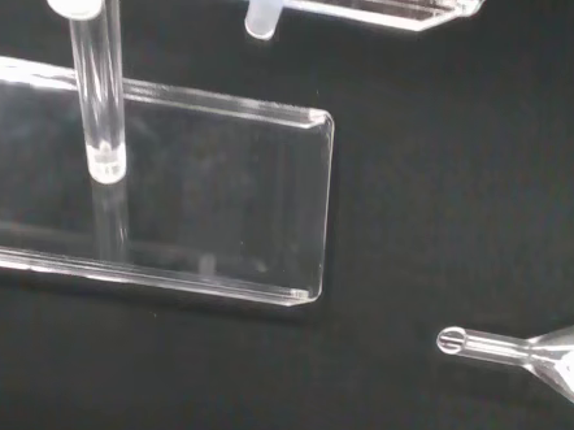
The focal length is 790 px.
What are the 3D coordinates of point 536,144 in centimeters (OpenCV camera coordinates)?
(12.2, -3.4, 39.4)

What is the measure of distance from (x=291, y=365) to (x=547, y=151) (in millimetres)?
170

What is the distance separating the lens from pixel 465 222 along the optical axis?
369 millimetres

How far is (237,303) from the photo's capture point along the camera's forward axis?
13.10 inches

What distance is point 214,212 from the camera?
0.347 meters

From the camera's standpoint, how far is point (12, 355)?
0.308 meters

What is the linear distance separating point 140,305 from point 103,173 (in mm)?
58

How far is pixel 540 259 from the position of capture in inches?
14.50

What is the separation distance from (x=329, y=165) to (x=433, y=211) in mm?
52

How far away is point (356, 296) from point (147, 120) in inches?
4.86

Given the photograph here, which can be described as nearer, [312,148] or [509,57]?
[312,148]

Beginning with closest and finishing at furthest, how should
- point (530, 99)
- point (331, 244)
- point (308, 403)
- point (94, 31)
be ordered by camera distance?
point (94, 31), point (308, 403), point (331, 244), point (530, 99)

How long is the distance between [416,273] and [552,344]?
0.064 metres

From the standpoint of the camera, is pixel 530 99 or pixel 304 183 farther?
pixel 530 99

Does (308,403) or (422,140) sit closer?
(308,403)

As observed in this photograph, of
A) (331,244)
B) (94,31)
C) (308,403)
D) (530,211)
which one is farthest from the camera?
(530,211)

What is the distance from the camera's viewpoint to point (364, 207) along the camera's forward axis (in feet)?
1.191

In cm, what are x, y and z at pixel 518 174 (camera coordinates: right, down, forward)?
(11.1, -1.9, 38.5)

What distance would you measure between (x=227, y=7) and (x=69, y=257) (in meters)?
0.153

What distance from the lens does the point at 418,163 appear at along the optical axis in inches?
14.88

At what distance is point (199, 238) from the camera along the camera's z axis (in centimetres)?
34.1

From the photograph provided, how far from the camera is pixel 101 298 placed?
323 millimetres

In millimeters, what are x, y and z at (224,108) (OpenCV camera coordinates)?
(-30, -50, 370)
